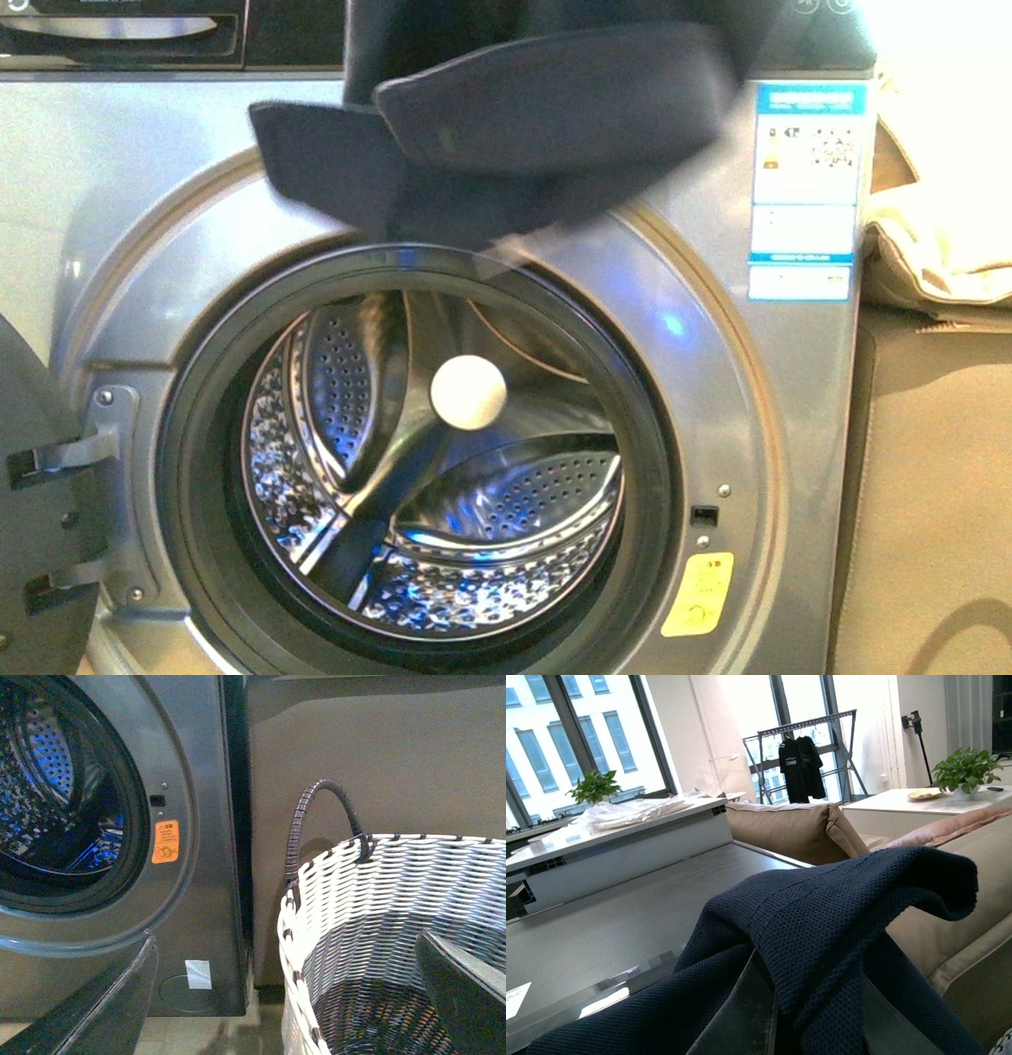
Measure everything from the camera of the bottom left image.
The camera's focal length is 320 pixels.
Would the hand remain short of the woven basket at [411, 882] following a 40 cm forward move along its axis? No.
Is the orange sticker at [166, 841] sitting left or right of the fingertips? Left.
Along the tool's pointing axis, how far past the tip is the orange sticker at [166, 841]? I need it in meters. About 0.303 m.
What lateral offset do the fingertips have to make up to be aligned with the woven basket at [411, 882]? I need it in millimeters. 196 mm right.
